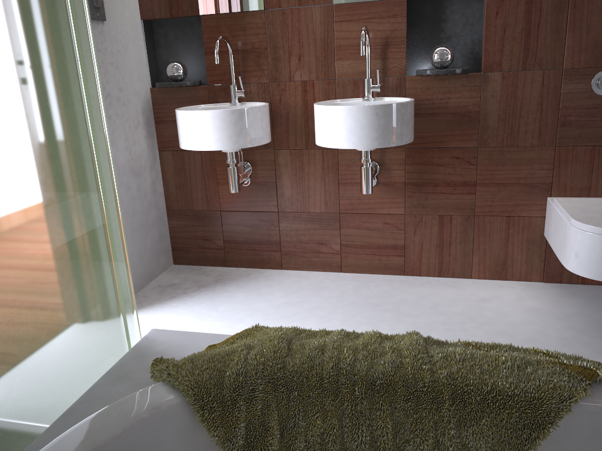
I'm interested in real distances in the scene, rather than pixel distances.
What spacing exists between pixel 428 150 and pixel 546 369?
1602 millimetres

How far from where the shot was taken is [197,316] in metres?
2.28

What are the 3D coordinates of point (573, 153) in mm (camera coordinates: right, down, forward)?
(1161, -307, 2221)

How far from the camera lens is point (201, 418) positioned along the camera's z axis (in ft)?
2.90

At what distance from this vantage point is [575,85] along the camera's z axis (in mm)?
2143

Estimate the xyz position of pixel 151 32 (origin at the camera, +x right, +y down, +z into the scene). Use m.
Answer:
(-0.75, -0.97, 2.62)

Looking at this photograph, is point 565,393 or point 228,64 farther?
point 228,64

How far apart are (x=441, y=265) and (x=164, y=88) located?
5.31 ft

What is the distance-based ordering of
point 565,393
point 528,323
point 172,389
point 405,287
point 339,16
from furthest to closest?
point 405,287 > point 339,16 > point 528,323 > point 172,389 > point 565,393

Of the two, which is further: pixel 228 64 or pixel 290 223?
pixel 290 223

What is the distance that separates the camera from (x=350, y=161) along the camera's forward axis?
97.4 inches

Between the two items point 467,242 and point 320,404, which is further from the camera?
point 467,242

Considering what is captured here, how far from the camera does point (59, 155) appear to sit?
935mm

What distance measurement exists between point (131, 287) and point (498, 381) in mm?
779

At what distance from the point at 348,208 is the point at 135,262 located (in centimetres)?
107

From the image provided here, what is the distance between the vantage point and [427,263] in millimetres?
2533

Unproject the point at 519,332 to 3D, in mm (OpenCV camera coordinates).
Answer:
(841, 411, 2008)

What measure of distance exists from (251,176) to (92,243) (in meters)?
1.62

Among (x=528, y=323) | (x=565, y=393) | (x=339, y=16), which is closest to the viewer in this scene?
(x=565, y=393)

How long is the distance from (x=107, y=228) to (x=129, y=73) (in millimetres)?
1591

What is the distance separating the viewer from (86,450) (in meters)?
0.80

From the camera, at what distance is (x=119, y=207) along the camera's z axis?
1.12m

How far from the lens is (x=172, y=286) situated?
2.61m
